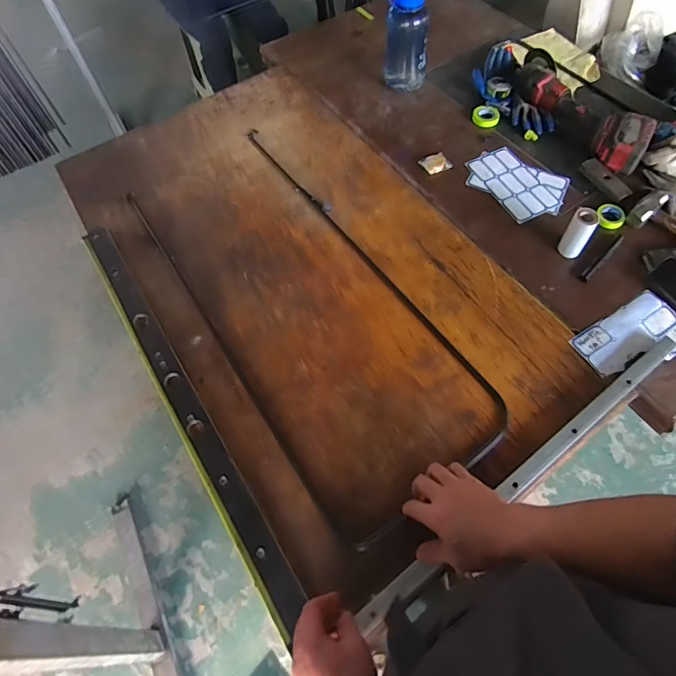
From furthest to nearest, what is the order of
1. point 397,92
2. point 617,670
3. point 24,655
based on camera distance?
1. point 397,92
2. point 24,655
3. point 617,670

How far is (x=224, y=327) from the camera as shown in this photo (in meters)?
0.87

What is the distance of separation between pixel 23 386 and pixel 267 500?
4.650 feet

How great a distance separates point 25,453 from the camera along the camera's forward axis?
1.63m

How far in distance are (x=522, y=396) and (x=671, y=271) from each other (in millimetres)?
398

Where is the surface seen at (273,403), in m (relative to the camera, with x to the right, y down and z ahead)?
(-0.107, 0.107, 0.804)

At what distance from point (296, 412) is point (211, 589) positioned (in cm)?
90.1

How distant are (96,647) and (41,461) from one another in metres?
0.83

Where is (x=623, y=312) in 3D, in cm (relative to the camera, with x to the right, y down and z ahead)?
(52.2, -4.8, 79.1)

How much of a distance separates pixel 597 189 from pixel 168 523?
150.0 cm

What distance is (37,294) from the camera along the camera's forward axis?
1.95 m

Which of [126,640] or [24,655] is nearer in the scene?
[24,655]

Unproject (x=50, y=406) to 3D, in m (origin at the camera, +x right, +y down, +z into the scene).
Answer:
(-0.991, 0.223, 1.702)

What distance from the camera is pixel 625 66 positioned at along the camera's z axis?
4.290ft

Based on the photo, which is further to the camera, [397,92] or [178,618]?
[178,618]

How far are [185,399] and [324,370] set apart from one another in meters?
0.24

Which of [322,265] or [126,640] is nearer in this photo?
[322,265]

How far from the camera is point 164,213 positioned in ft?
3.36

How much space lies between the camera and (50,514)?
1.57 metres

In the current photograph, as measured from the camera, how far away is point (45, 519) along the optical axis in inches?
61.41

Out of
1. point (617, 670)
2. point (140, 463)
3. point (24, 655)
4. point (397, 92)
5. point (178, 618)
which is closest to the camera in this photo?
point (617, 670)

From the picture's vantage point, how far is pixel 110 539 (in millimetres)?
1495

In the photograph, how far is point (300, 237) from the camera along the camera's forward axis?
0.94m
